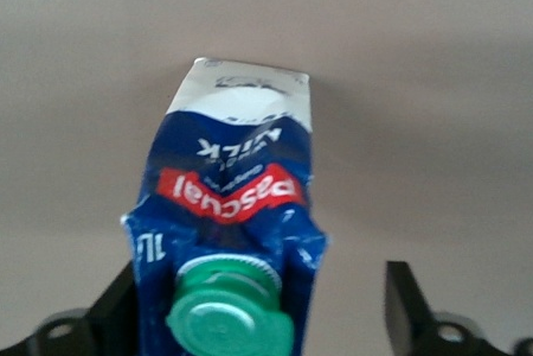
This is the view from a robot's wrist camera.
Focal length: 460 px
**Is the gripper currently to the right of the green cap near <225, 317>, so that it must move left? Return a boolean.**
true

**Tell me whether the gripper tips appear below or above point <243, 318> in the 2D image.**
above

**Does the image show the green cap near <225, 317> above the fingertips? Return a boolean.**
false

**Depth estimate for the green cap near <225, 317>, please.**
about 12.1 cm

